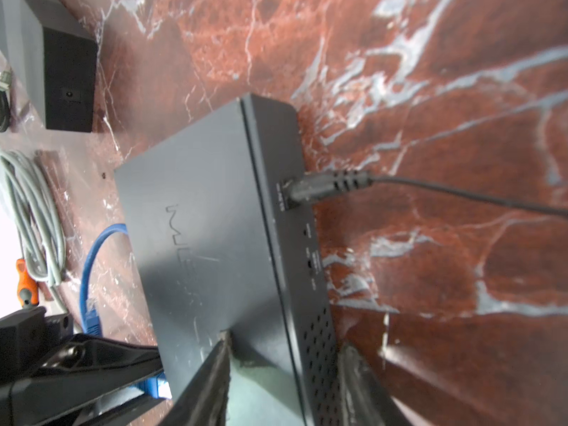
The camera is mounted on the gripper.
What's the as-the-crow-flies distance from the surface at column 429, row 140 to the surface at column 342, row 313? [centimetres] No need to be exact. Leave out the unit.
6

Tell me the distance from the viewpoint to the surface at column 168, row 395. [centimetres] No need to be exact. Leave out the unit.
15

What depth does the camera see the surface at column 342, row 313 at? [centimetres] No need to be exact. Leave out the unit.
9

